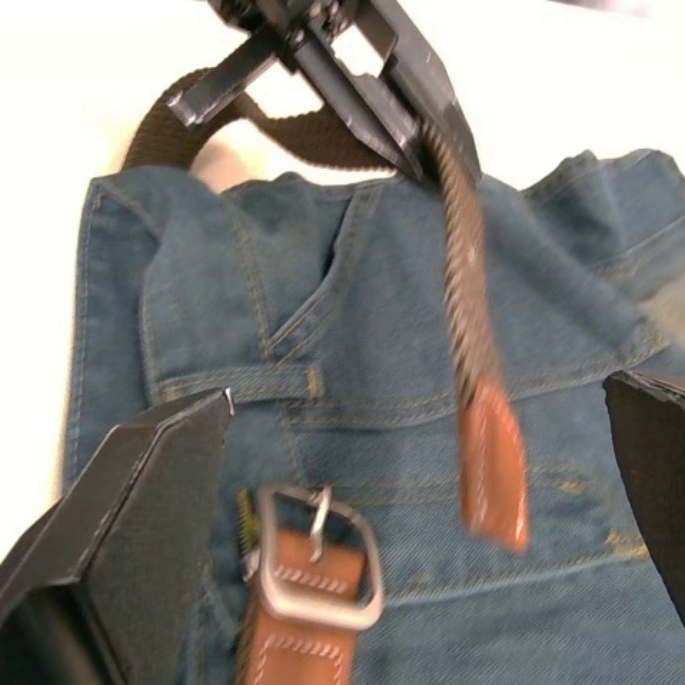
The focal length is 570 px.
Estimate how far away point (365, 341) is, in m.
0.253
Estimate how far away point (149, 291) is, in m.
0.207
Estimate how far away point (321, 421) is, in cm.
21.8
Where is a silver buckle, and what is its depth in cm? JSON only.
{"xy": [292, 604], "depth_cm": 15.7}
